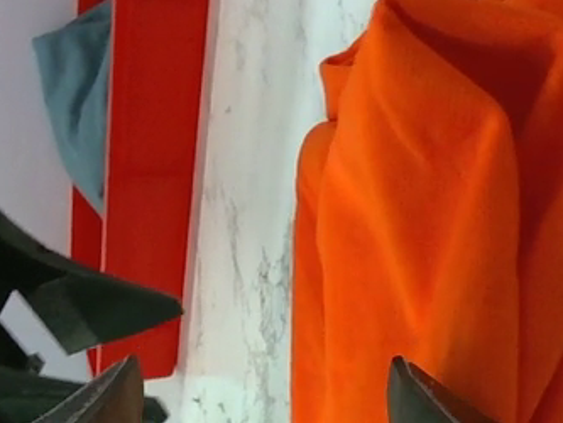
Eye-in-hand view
The point at (100, 181) is how far from the camera? (Unit: cm) roughly 75.2 centimeters
Camera-to-point at (381, 9) range? (Unit: cm) roughly 15.1 centimeters
From this vantage point, how far off is the point at (313, 406)? (Unit: cm) roughly 27.8 centimeters
Which is the more faraway one, the point at (491, 97) or the point at (169, 98)? the point at (169, 98)
Would the point at (34, 224) be more than 50 centimeters from the camera in this shot? yes
I want to know how far the point at (43, 168) is from the camera. (Unit: cm) roughly 80.7 centimeters
Please estimate how far the point at (491, 97) lies from the point at (313, 406). (Unit: cm) roughly 17.2 centimeters
